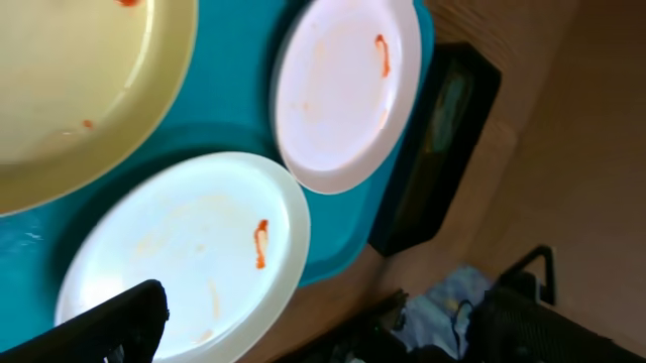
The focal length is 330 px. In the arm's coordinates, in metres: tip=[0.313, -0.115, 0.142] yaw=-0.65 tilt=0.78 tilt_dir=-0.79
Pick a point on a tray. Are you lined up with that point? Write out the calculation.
Tray: at (216, 121)
Going straight down, the gripper lands at: (138, 140)
Offset right in the image ~ 0.050 m
Offset up in the image ~ -0.002 m
Image right, in the arm's axes = (cos(yaw), sin(yaw)) = (cos(-0.65), sin(-0.65)) = (0.796, -0.605)
Image up, in the arm's axes = (-sin(yaw), cos(yaw)) = (0.605, 0.796)
Move = offset right * image right + offset up * image up = 0.050 * (0.796, -0.605) + (-0.002) * (0.605, 0.796) = (0.039, -0.032) m
Goal = tip + move = (0.313, -0.115) + (0.039, -0.032) = (0.352, -0.147) m
Distance to move = sqrt(0.039**2 + (-0.032)**2) = 0.050 m
Lined up (within 0.02 m)? 0.050 >= 0.02, so no
